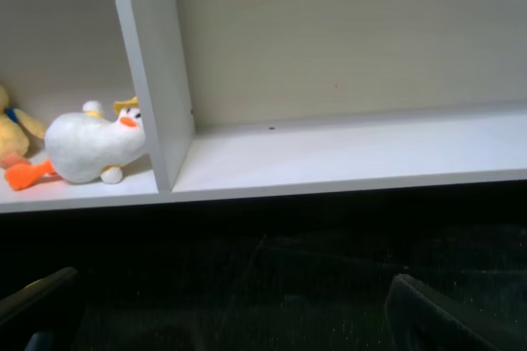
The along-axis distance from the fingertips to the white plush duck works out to 229mm.
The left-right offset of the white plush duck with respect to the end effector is 151mm left.
